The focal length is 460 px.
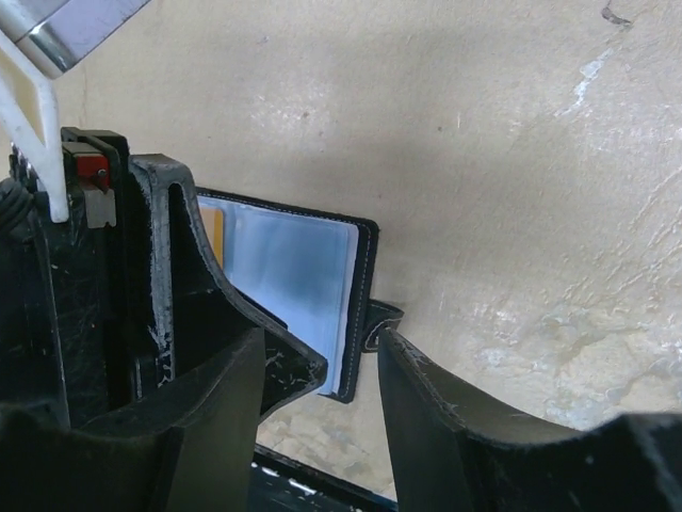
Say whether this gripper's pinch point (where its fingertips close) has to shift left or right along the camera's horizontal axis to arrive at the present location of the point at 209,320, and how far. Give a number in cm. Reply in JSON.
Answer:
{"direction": "left", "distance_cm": 3.3}

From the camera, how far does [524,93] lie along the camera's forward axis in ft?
0.651

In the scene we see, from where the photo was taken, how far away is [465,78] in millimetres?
206

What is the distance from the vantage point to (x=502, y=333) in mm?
222

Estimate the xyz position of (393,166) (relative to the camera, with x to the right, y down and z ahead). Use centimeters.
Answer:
(2.5, -4.3, 22.5)

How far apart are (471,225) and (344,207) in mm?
63

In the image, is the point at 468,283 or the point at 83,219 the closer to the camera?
the point at 83,219

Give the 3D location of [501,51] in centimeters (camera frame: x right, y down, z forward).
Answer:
(6.8, -8.6, 19.9)

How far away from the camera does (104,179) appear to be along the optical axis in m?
0.119

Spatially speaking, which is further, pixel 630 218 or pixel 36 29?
pixel 630 218

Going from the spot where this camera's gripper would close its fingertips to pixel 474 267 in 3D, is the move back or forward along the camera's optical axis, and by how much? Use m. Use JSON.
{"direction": "forward", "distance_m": 0.073}

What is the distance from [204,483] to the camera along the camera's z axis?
7.0 centimetres

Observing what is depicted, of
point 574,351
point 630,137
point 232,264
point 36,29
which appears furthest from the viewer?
point 232,264

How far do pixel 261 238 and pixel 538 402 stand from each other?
162mm

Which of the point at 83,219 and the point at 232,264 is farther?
the point at 232,264

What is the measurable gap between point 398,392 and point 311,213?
0.492ft

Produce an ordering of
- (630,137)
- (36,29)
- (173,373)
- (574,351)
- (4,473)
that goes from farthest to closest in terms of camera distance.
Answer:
(574,351), (630,137), (173,373), (36,29), (4,473)

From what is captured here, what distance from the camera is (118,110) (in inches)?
10.99

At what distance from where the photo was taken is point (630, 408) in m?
0.208

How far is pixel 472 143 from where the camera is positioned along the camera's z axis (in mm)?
210

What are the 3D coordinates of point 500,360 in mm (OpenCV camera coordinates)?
(77, 50, 225)

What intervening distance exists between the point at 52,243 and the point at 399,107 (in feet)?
0.528

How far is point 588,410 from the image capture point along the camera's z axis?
215mm

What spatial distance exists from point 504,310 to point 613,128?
89 millimetres

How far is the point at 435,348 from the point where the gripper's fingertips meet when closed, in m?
0.106

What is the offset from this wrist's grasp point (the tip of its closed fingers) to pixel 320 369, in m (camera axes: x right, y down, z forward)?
(-0.002, 0.018, 0.042)

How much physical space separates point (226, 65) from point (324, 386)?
7.20 inches
